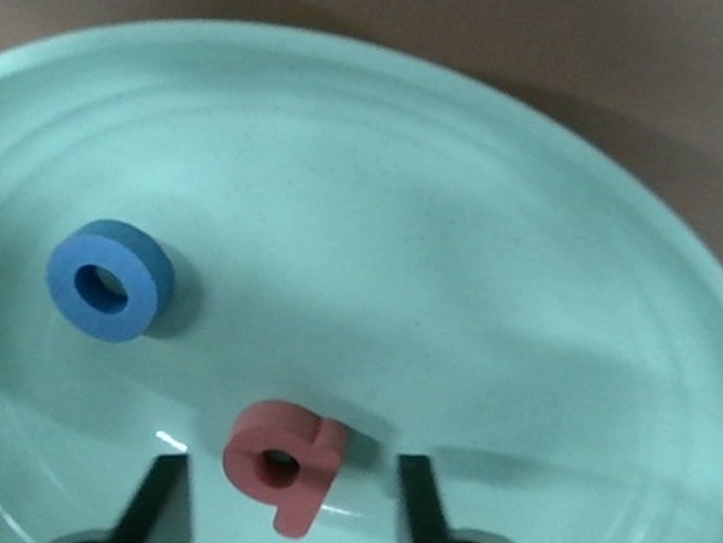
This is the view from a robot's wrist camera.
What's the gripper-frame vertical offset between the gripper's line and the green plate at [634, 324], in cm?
up 4.6 centimeters
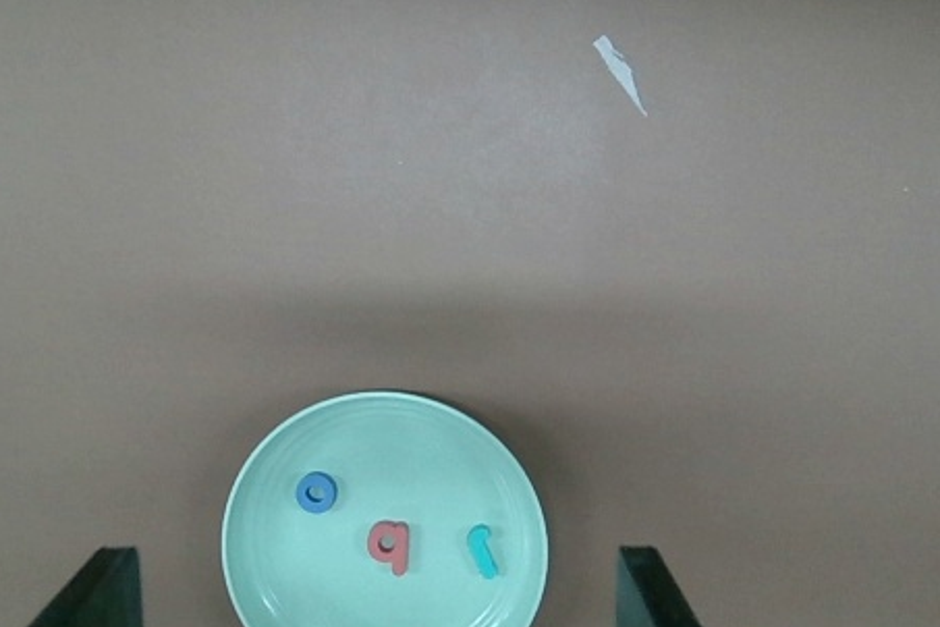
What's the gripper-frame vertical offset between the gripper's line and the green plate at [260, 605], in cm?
down 18.2 centimeters
